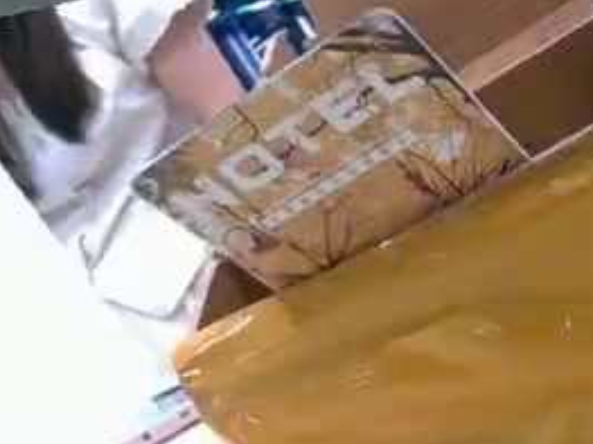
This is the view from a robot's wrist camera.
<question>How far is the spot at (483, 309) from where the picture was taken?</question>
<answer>154 mm.</answer>
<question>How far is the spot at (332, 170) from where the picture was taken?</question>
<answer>152 mm.</answer>
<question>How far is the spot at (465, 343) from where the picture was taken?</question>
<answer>157 mm.</answer>
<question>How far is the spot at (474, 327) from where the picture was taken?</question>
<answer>156 mm.</answer>
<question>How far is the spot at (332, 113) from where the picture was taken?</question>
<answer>144 mm.</answer>
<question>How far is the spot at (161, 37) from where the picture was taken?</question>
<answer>889 mm.</answer>
